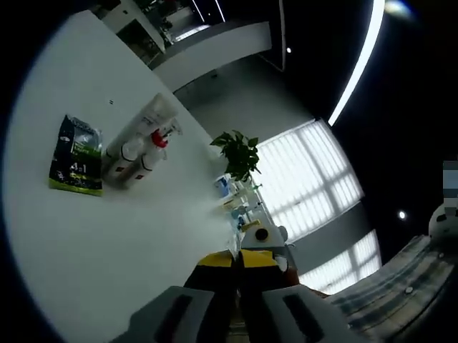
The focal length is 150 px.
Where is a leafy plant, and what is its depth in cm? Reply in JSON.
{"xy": [240, 153], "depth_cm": 98.7}
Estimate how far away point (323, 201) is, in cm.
215.1
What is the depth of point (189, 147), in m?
0.792
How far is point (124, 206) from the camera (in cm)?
24.0
